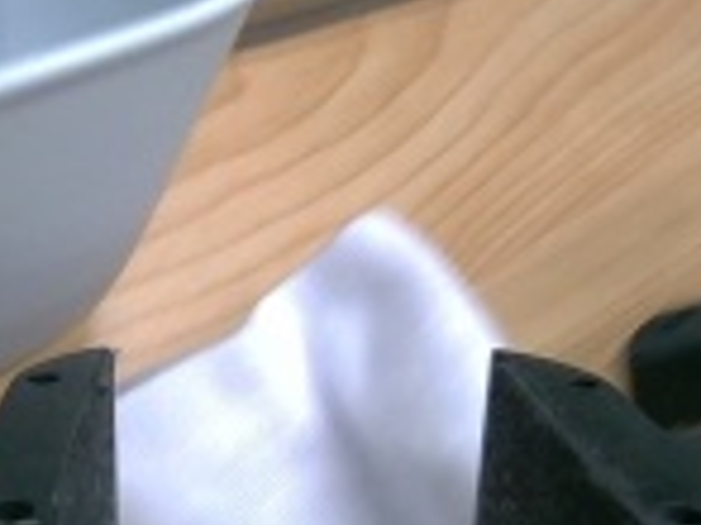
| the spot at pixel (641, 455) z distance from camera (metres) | 0.089 |
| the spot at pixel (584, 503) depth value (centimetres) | 8.7 |
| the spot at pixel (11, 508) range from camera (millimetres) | 75 |
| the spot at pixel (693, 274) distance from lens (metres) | 0.383 |
